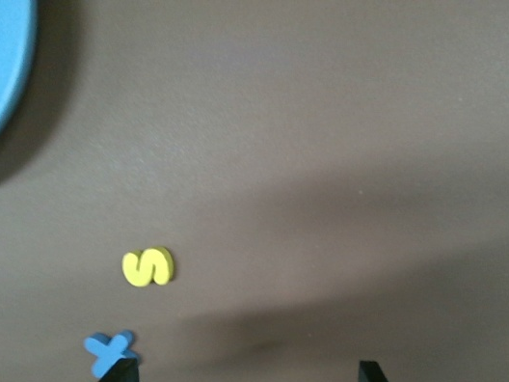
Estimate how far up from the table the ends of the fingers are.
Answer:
Approx. 4.6cm
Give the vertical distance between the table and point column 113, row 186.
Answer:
Approx. 0.0cm
